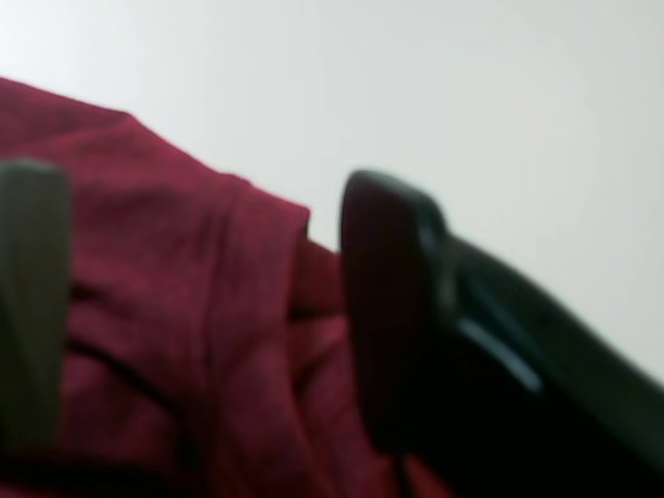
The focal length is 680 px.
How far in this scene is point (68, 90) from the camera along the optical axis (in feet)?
0.580

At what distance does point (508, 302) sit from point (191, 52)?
0.444 ft

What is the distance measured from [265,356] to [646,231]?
0.117 m

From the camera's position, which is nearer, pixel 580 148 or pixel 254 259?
pixel 254 259

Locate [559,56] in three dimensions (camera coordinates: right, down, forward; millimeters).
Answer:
(62, -54, 207)

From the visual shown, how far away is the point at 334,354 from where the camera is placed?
0.478ft

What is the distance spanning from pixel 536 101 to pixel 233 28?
0.284 ft

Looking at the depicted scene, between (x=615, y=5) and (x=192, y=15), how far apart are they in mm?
122

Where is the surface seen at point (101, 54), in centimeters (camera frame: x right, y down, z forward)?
(-6.4, -5.4, 18.1)

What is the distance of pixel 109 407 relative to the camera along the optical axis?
0.131 metres

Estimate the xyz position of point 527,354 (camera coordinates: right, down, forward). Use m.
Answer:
(0.020, 0.011, 0.075)

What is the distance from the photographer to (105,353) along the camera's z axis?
0.132 metres

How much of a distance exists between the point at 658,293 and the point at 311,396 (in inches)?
4.02

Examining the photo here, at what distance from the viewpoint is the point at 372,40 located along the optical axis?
198mm

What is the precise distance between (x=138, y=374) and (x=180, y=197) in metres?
0.038

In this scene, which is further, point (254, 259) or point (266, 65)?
point (266, 65)

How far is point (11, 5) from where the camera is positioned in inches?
7.12

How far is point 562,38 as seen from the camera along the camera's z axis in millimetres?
209

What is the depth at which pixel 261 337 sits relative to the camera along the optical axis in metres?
0.131

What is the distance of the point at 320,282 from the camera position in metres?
0.152
